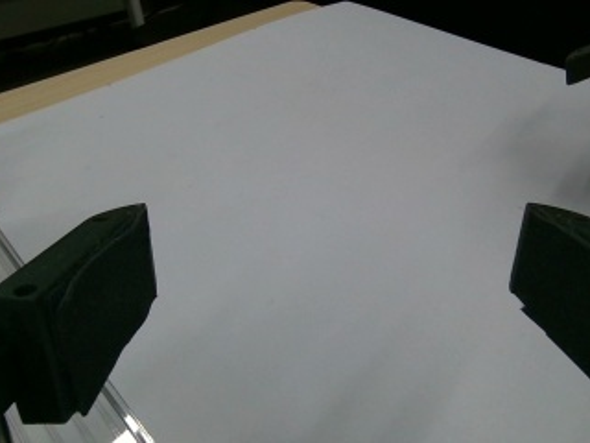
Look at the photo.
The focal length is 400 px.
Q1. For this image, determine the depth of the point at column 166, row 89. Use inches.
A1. About 15.8 in.

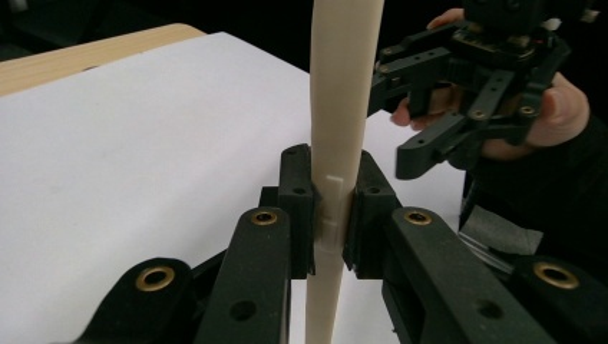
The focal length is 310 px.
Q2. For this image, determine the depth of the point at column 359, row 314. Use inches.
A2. About 10.4 in.

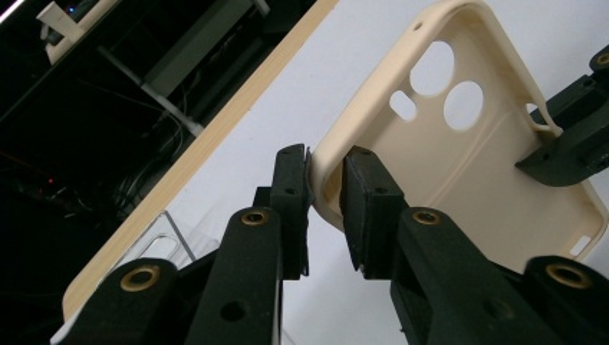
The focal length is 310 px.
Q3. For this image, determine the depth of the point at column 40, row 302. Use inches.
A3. About 44.5 in.

